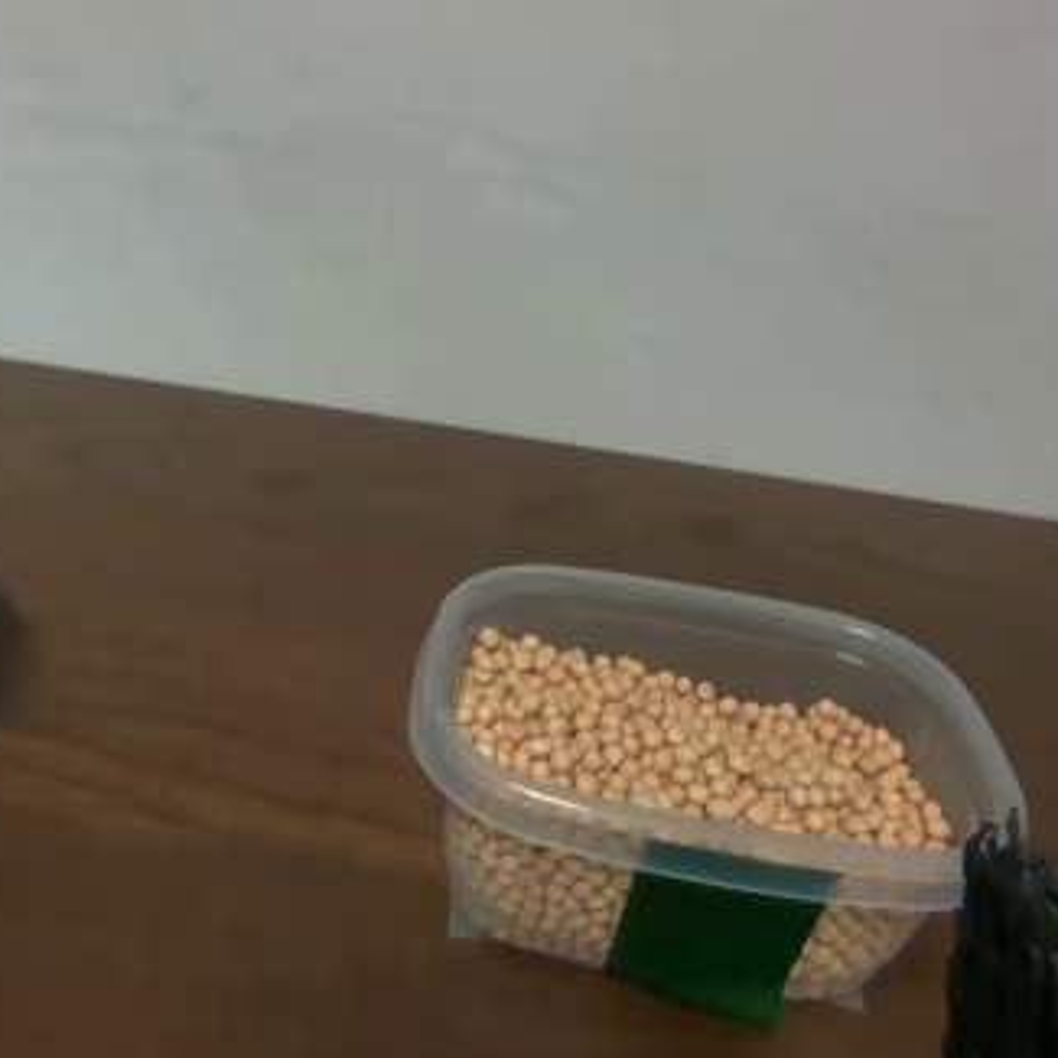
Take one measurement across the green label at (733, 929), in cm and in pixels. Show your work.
Actual size ≈ 4.6 cm
Opposite edges: (628, 895), (798, 951)
Size in pixels = √((798 − 628)² + (951 − 895)²) = 179 px
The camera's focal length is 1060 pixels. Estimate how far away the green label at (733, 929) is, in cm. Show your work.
Distance from the camera = focal length × actual size ÷ size in pixels = 1060 × 4.6 ÷ 179 = 27.2 cm
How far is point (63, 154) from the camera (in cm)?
55.8
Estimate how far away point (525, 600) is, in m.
0.327
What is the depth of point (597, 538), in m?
0.502
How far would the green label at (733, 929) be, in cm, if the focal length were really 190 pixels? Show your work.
Distance from the camera = focal length × actual size ÷ size in pixels = 190 × 4.6 ÷ 179 = 4.9 cm
